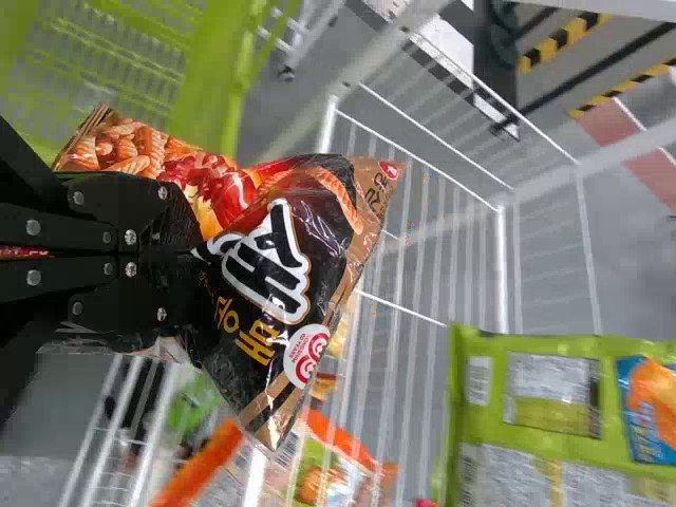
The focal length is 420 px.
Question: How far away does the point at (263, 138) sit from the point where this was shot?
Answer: Approximately 60.9 inches

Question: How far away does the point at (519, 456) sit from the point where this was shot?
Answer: Approximately 11.7 inches

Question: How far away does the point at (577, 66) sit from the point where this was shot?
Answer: Approximately 113.4 inches

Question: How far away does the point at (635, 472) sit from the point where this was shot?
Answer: Approximately 10.3 inches

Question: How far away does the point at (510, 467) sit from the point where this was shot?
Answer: Approximately 11.7 inches

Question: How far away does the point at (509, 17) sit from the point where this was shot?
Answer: Approximately 117.7 inches

